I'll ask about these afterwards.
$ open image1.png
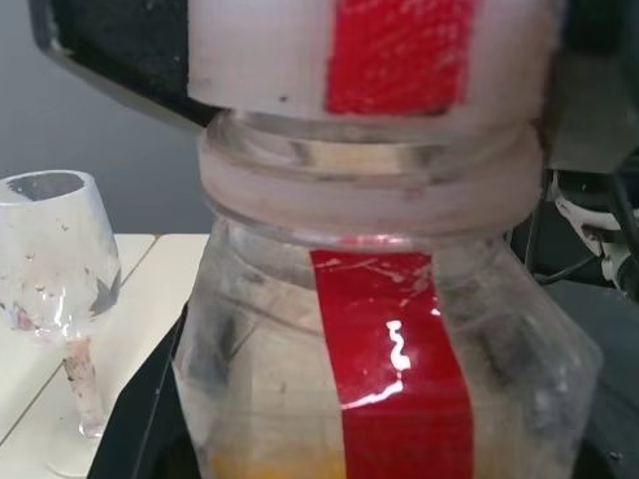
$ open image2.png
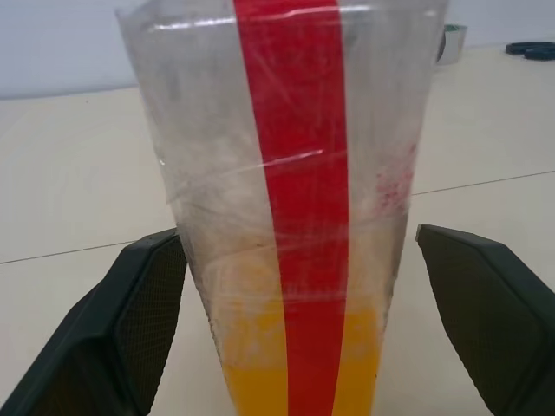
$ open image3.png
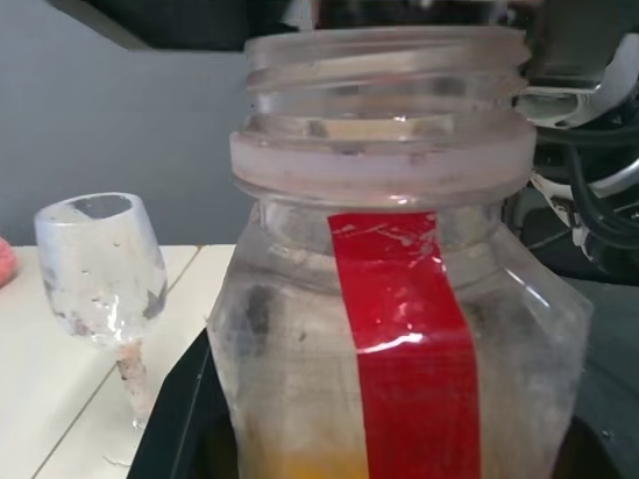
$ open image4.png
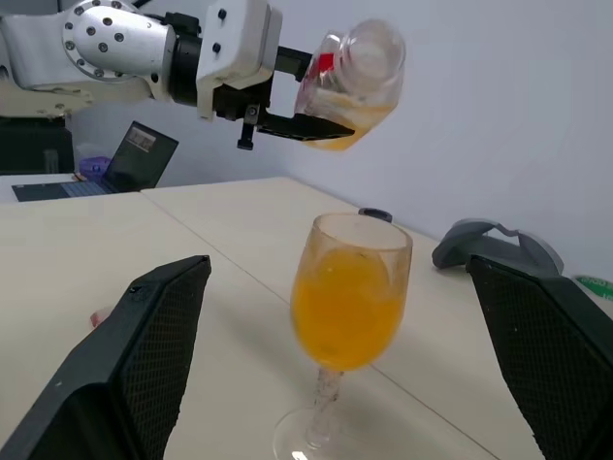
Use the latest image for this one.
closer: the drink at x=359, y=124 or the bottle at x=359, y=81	The bottle.
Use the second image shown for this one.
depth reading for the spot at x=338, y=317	6.8cm.
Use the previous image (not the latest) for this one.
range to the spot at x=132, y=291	26.1cm.
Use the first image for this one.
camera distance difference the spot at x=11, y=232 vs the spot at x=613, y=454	16.7cm.
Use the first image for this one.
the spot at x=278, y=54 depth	5.7cm.
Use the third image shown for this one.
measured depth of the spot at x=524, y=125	6.5cm.
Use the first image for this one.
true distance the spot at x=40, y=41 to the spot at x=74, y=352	25.7cm.
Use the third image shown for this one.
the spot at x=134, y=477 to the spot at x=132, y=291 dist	22.3cm.
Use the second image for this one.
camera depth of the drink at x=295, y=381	7.2cm.
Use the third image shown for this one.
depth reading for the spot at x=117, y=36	6.6cm.
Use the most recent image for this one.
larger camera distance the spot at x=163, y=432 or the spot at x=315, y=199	The spot at x=315, y=199.
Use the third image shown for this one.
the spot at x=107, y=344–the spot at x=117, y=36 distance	24.1cm.
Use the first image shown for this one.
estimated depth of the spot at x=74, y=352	28.7cm.
